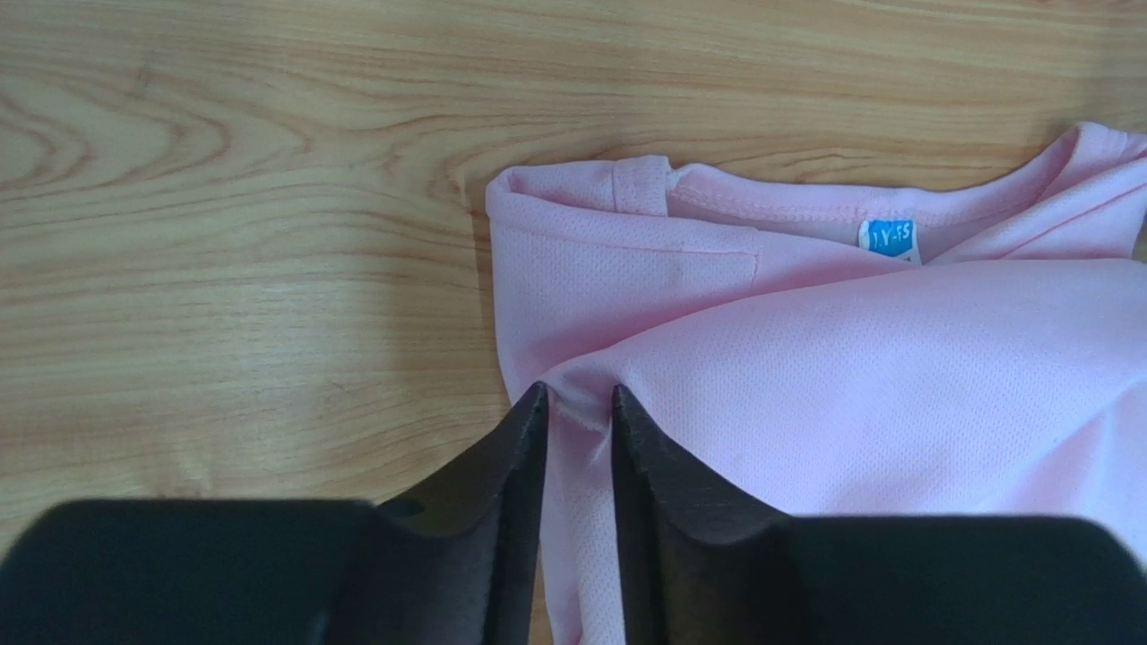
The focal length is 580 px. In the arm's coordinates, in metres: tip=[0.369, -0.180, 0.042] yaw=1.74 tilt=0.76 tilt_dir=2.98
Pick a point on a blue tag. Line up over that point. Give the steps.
Blue tag: pixel (889, 238)
Spot straight below the gripper: (576, 400)
Error right in the picture ≈ 0.119 m
Error up in the picture ≈ 0.042 m
Picture right, in the arm's axes = (cos(yaw), sin(yaw)) = (cos(1.74), sin(1.74)) = (-0.168, 0.986)
Picture up, in the arm's axes = (-sin(yaw), cos(yaw)) = (-0.986, -0.168)
Move = error right × picture right + error up × picture up = 0.119 × (-0.168, 0.986) + 0.042 × (-0.986, -0.168) = (-0.061, 0.110) m
New position = tip + move = (0.369, -0.180) + (-0.061, 0.110) = (0.308, -0.070) m
Length of the move = √((-0.061)² + 0.110²) = 0.126 m
Lined up already (within 0.02 m)? 0.126 ≥ 0.02, so no
